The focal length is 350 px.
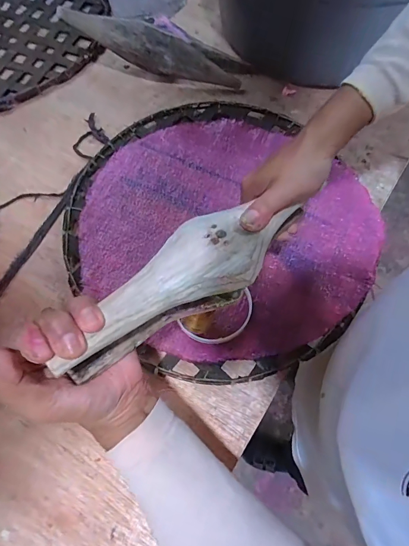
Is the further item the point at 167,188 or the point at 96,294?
the point at 167,188

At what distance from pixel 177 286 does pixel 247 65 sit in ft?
1.558

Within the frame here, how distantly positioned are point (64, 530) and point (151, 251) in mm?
298

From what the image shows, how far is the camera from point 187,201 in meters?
0.468

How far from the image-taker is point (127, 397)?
0.264 meters

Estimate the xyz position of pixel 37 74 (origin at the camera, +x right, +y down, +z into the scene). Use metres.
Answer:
(-0.266, -0.316, 0.562)

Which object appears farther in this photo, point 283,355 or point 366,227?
point 366,227

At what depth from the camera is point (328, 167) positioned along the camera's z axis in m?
0.306

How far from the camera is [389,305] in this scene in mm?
289

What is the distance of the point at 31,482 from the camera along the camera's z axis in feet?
1.148

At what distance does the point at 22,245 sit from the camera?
448 mm

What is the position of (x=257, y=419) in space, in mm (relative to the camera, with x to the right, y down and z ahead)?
(56, 154, 371)

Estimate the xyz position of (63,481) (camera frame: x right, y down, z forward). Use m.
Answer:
(-0.140, 0.206, 0.350)

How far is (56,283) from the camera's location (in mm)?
431

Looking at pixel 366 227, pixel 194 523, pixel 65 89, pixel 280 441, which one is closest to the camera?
pixel 194 523

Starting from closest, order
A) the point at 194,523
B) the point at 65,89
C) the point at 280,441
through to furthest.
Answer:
the point at 194,523, the point at 65,89, the point at 280,441

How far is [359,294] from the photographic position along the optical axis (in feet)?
1.328

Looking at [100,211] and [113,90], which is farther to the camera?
[113,90]

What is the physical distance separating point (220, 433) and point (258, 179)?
255mm

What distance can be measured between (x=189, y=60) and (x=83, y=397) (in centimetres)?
48.3

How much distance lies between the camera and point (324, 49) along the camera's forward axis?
0.605m

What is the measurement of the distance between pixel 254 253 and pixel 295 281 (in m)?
0.165

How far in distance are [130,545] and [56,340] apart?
0.815 ft
